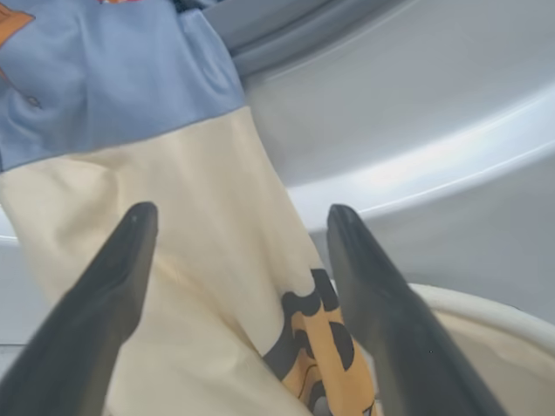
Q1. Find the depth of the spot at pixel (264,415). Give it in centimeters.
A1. 18.8 centimeters

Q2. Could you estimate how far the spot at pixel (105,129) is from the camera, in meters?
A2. 0.128 meters

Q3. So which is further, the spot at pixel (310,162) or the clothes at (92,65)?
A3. the spot at pixel (310,162)

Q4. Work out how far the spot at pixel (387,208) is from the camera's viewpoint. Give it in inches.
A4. 7.2 inches

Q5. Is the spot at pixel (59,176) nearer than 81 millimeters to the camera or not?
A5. no

